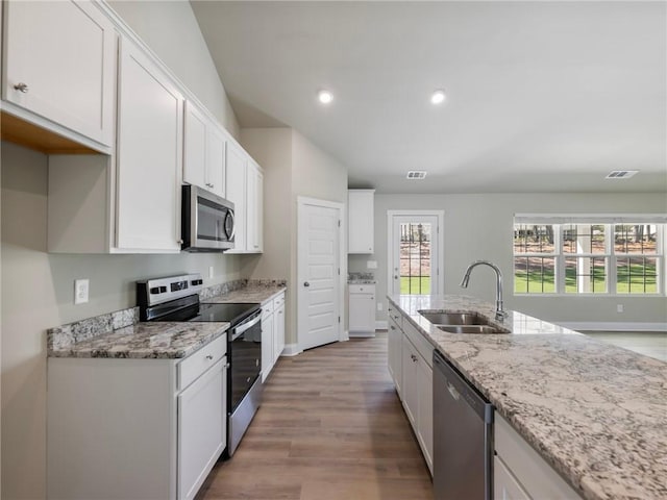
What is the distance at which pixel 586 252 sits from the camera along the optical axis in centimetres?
561

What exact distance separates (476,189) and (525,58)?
2.81m

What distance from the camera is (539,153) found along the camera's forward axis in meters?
4.36

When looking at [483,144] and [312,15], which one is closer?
[312,15]

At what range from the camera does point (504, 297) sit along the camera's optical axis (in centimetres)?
560

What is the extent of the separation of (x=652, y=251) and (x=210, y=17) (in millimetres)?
7786

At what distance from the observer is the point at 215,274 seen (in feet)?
10.5

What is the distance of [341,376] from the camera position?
10.7 ft

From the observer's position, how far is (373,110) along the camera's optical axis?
3609 mm

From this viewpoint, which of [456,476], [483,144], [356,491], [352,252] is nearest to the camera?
[456,476]

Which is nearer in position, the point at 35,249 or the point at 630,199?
the point at 35,249

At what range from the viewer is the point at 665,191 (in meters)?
5.37

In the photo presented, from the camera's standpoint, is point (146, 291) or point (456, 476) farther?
point (146, 291)

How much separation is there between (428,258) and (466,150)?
2049mm

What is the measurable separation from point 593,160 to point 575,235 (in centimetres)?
164

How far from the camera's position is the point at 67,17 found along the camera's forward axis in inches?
43.6

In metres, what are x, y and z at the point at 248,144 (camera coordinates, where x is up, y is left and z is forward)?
(1.41, 1.13, 4.05)

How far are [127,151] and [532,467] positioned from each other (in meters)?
1.90

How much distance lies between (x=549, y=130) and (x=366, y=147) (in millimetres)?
2313

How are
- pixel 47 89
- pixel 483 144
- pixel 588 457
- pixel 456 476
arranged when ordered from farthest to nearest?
pixel 483 144
pixel 456 476
pixel 47 89
pixel 588 457

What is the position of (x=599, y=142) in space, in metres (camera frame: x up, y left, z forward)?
(1.44, -3.55, 4.07)

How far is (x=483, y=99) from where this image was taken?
334cm

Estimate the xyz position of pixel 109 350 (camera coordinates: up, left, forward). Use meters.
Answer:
(-0.45, 1.00, 1.36)
